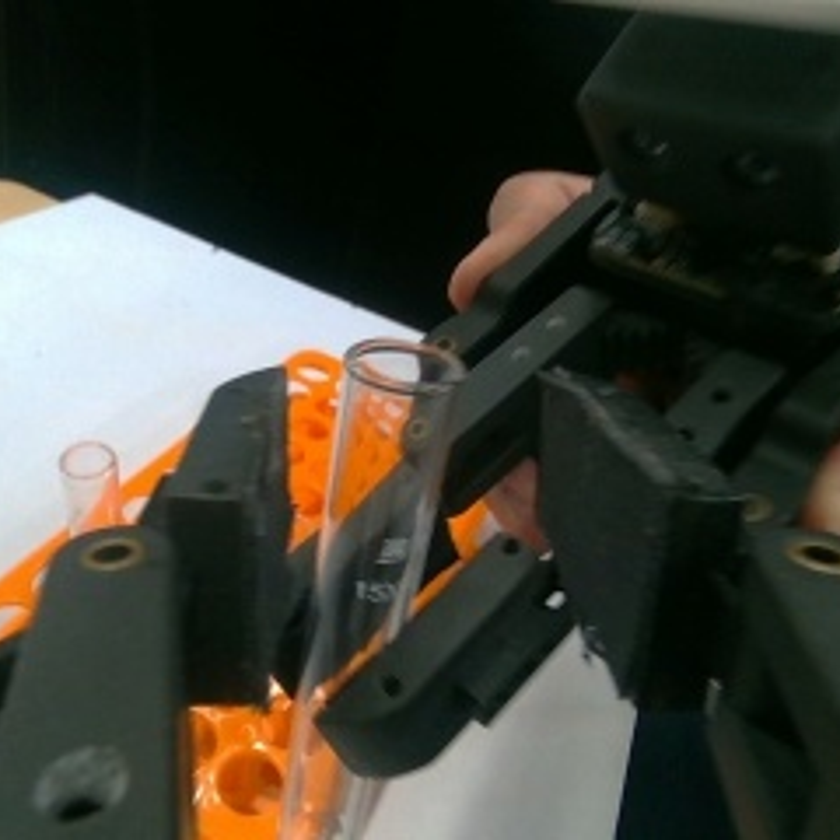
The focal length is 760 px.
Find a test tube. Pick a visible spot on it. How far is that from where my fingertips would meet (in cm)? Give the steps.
Where the fingertips would meet: pixel (407, 433), depth ≈ 11.2 cm
Test tube: pixel (372, 551), depth ≈ 10.4 cm
Forward = object depth - fingertip depth = 10.4 - 11.2 = -0.8 cm
Right of the fingertips ≈ -0.5 cm
Down from the fingertips ≈ 1.6 cm
Straight-line distance = √(forward² + right² + down²) = √((-0.8)² + (-0.5)² + 1.6²) = 1.9 cm
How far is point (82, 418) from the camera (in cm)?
39.6
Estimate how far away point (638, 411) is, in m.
0.089
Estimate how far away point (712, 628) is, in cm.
7.5
